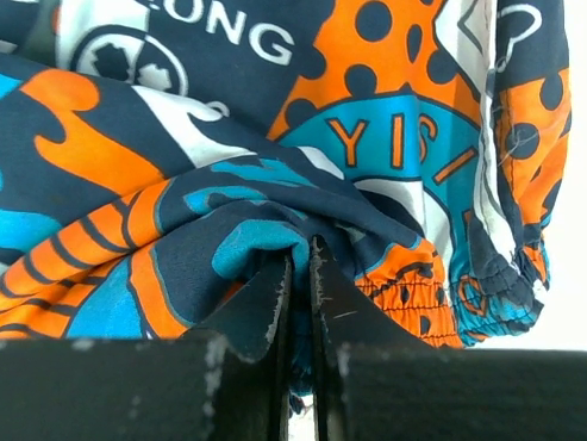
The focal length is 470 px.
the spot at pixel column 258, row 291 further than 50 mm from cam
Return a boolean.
True

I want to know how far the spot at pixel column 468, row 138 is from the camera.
Measured from the camera, the spot at pixel column 468, row 138 is 18 cm away.

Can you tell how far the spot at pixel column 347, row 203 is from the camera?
The depth of the spot at pixel column 347, row 203 is 16 cm.

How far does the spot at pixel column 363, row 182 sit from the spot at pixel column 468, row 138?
The real-world distance between the spot at pixel column 468, row 138 and the spot at pixel column 363, row 182 is approximately 4 cm.

